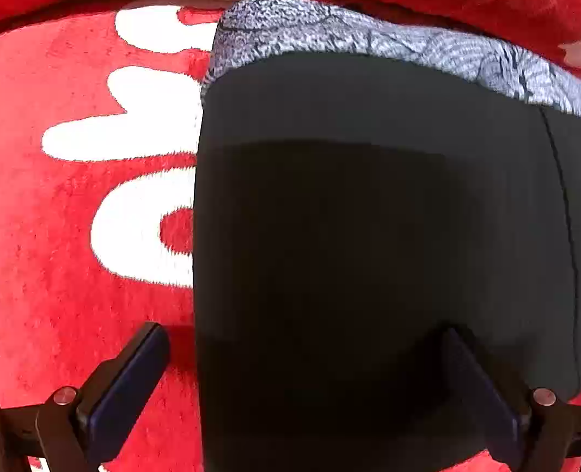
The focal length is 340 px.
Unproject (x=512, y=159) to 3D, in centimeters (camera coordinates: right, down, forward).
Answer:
(9.6, -3.3, 12.0)

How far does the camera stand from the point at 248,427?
101 millimetres

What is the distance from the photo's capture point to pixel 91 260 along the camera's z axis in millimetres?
156

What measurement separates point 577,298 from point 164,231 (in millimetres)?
213

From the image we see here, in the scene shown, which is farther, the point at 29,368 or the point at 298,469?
the point at 29,368

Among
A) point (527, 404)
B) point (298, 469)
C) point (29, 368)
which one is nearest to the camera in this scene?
point (527, 404)

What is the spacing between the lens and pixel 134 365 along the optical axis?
3.55 inches

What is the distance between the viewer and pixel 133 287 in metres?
0.16

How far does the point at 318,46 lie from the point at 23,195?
18.1 centimetres

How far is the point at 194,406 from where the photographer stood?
0.517ft

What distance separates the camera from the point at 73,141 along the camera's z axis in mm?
159

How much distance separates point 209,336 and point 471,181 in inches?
4.39

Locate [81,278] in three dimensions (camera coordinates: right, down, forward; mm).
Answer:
(-112, 23, 154)

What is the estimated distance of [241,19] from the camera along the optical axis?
0.362 feet

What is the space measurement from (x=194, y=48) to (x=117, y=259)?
130 millimetres

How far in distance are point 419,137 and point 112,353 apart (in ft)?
0.58

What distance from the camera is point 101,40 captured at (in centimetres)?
16.4

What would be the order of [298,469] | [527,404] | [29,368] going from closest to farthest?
1. [527,404]
2. [298,469]
3. [29,368]

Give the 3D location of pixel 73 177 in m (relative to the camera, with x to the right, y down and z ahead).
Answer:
(-0.122, -0.032, 0.158)

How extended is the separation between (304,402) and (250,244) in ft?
0.18

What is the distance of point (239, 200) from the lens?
4.24 inches

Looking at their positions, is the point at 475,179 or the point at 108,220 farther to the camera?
the point at 108,220

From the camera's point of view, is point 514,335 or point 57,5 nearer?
point 514,335
